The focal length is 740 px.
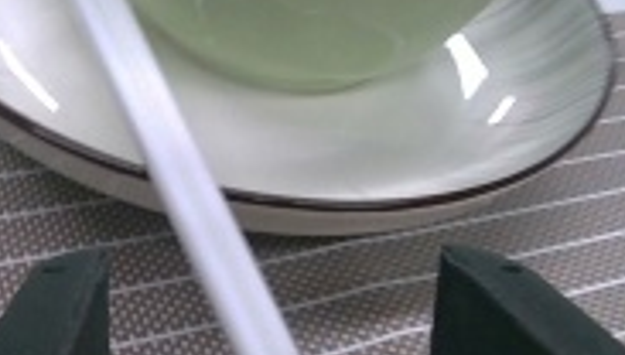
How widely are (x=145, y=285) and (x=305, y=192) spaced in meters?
0.04

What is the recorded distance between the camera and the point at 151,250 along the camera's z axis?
15.6cm

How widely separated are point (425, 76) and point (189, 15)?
72 mm

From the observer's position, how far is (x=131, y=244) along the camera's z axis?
156 mm

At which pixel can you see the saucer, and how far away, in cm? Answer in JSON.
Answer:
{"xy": [425, 124], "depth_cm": 19.7}

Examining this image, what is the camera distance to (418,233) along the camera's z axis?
0.18m

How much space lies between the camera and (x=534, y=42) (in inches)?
8.56

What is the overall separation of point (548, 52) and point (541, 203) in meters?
0.04

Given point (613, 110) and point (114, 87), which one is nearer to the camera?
point (114, 87)

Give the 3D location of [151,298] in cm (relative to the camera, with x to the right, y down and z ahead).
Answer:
(-3.3, 2.5, 14.7)

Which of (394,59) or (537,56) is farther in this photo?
(537,56)

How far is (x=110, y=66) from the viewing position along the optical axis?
0.454ft

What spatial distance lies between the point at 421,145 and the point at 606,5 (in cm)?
13.3

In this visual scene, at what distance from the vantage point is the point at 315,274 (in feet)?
0.53

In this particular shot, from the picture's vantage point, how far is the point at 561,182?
0.680 ft

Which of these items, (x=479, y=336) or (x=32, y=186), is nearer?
(x=479, y=336)

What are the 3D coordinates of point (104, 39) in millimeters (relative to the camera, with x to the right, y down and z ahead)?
(-41, -27, 144)

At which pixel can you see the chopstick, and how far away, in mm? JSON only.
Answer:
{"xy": [189, 175], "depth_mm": 122}

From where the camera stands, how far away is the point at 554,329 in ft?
0.27
